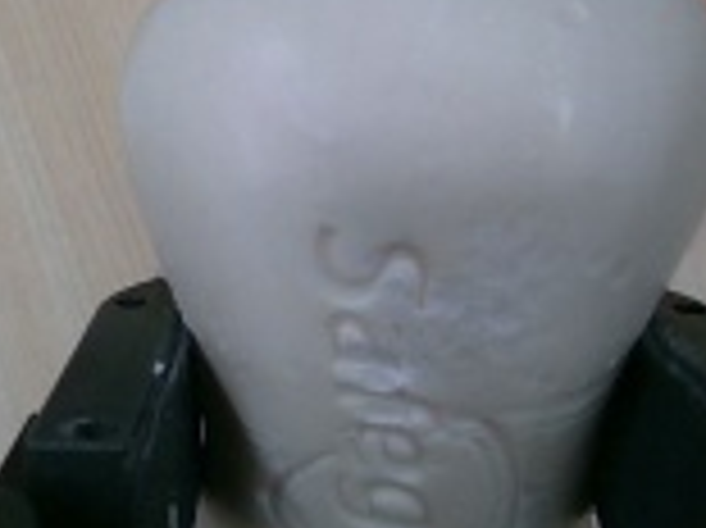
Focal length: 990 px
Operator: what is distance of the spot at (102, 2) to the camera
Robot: ~19.9 centimeters.
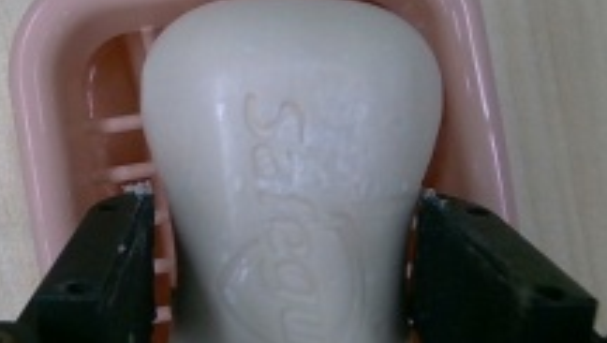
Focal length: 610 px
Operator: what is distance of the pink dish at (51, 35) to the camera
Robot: ~9.8 centimeters.
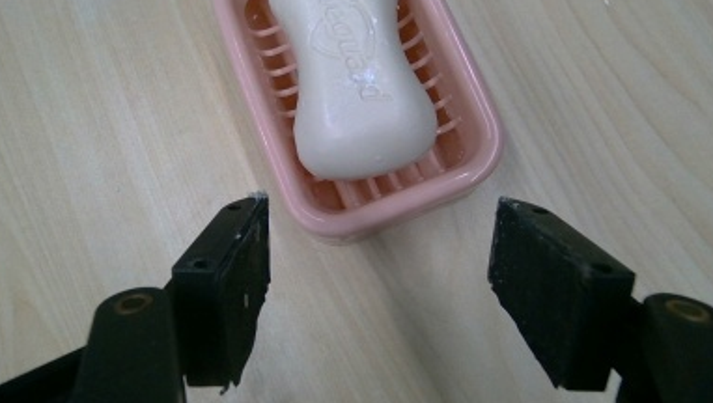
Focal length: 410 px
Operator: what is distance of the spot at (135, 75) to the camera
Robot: ~18.6 centimeters.
